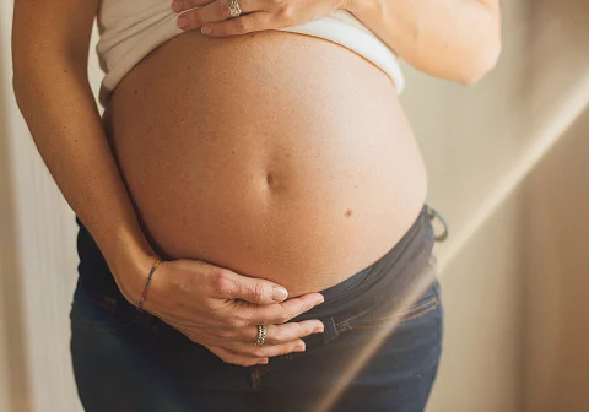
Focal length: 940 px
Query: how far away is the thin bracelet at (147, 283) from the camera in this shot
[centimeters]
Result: 82.7
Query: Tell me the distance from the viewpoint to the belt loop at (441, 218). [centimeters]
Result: 103.9
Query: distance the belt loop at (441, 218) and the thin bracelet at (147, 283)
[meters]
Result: 0.366
